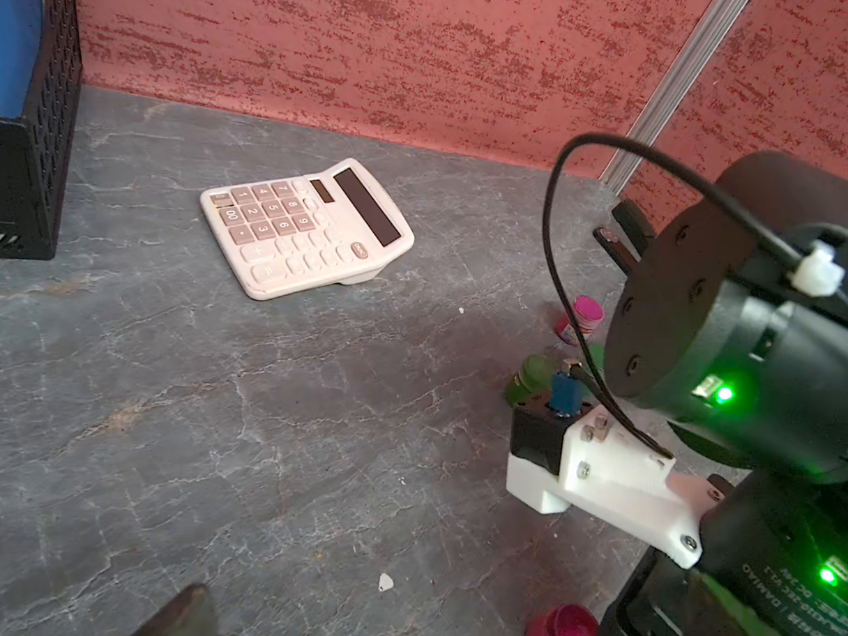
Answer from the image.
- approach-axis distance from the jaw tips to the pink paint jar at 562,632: 9.5 cm
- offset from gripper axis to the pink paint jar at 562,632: 6.1 cm right, then 15.8 cm down
